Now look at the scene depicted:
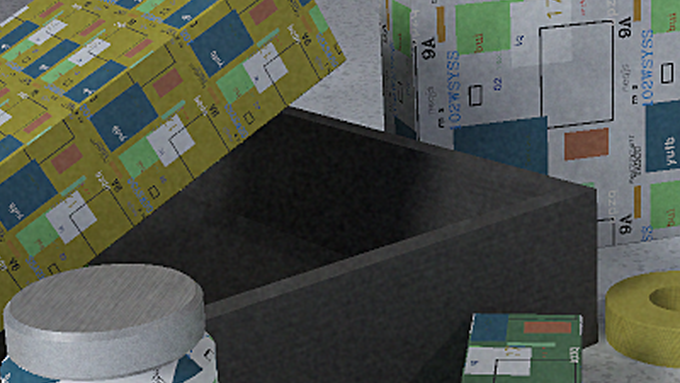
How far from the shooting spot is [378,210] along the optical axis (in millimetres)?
786

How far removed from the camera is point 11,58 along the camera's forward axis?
0.682 meters

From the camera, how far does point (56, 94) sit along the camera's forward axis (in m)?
0.624

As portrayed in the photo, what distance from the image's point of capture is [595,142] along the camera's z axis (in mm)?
799

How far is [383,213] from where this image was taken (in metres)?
0.784

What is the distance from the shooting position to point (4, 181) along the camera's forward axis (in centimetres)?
59.7

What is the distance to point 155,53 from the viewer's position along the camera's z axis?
0.616 meters

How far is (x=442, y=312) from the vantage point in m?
0.628
